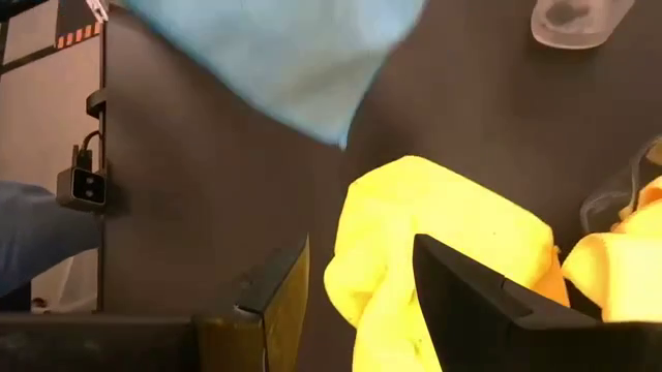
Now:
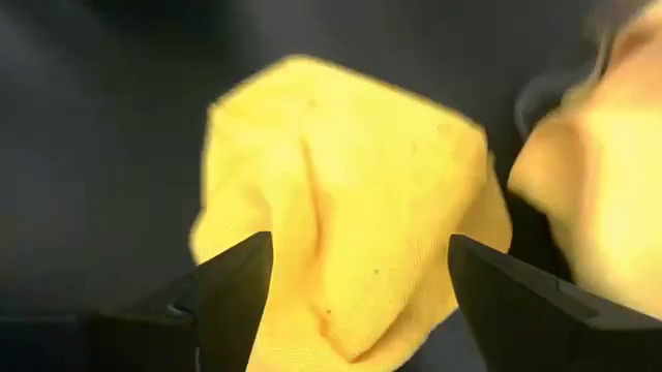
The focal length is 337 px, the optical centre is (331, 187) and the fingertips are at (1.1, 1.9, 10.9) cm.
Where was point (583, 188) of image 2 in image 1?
[609, 288]
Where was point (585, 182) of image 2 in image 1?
[610, 284]
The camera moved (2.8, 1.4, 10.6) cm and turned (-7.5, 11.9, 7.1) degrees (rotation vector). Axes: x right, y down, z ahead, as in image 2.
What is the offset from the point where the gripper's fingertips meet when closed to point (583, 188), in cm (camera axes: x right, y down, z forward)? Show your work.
Match in image 1: (609, 288)
Lens distortion: small
With the camera's turn undone = (609, 288) rotated by (7.5, -11.9, -7.1) degrees = (509, 206)
Shift in x = 509 - 583 = -74 px
Pixels from centre = 509 - 331 = 178 px
Depth = (focal length * move right - pixels from centre * move ahead) / shift = (337 * 2.8 - 178 * 10.6) / (-74) = (943.6 - 1886.8) / (-74) = -943.2 / (-74) = 12.7 cm
Right of the camera = (x - centre x) * depth / focal length = (583 - 331) * 12.7 / 337 = 9.5 cm
Down from the camera = (y - centre y) * depth / focal length = (188 - 187) * 12.7 / 337 = 0.0 cm
From the fingertips = (right, down, depth) - fingertips = (9.5, 0.0, 12.7) - (1.1, 1.9, 10.9) = (8.4, -1.9, 1.8) cm
Between the fingers? no
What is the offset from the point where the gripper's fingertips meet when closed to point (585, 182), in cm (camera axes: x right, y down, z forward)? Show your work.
Match in image 1: (610, 284)
Lens distortion: small
With the camera's turn undone = (610, 284) rotated by (7.5, -11.9, -7.1) degrees = (510, 203)
Shift in x = 510 - 585 = -75 px
Pixels from centre = 510 - 331 = 179 px
Depth = (focal length * move right - pixels from centre * move ahead) / shift = (337 * 2.8 - 179 * 10.6) / (-75) = (943.6 - 1897.4) / (-75) = -953.8 / (-75) = 12.7 cm
Right of the camera = (x - centre x) * depth / focal length = (585 - 331) * 12.7 / 337 = 9.6 cm
Down from the camera = (y - centre y) * depth / focal length = (182 - 187) * 12.7 / 337 = -0.2 cm
From the fingertips = (right, down, depth) - fingertips = (9.6, -0.2, 12.7) - (1.1, 1.9, 10.9) = (8.5, -2.1, 1.8) cm
Between the fingers? no
